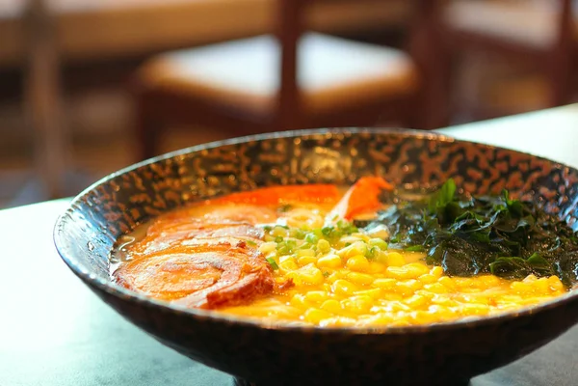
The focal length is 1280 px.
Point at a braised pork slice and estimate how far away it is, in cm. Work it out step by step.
Pixel: (202, 257)
Edge pixels: (116, 270), (256, 249)
Span in the image = √((256 − 116)² + (270 − 249)²) = 142 px
True span ≈ 5.3 cm
Depth = focal length × true span / span in the image = 1280 × 5.3 / 142 = 47.8 cm
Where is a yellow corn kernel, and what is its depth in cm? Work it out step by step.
Pixel: (407, 271)
Edge pixels: (385, 272), (428, 269)
Span in the image = √((428 − 385)² + (272 − 269)²) = 43 px
True span ≈ 1.6 cm
Depth = focal length × true span / span in the image = 1280 × 1.6 / 43 = 47.6 cm
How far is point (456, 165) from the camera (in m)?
0.568
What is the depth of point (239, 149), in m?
0.572
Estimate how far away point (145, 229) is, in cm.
52.1
